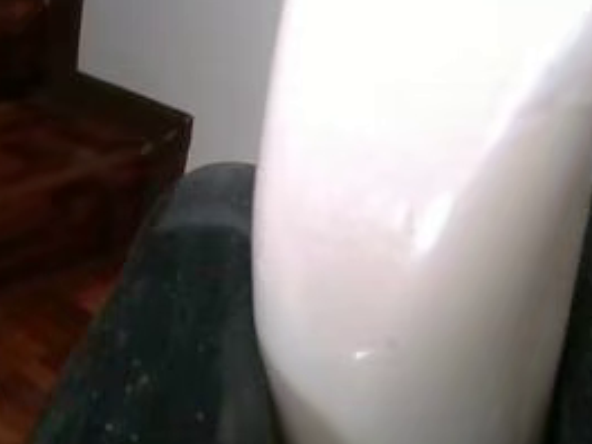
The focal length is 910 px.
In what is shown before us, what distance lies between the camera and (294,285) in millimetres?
60

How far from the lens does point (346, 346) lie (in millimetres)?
59

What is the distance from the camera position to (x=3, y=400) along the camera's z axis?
991 millimetres

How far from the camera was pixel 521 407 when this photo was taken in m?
0.06

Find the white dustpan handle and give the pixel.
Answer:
(492, 137)

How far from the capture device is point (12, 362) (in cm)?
104.9
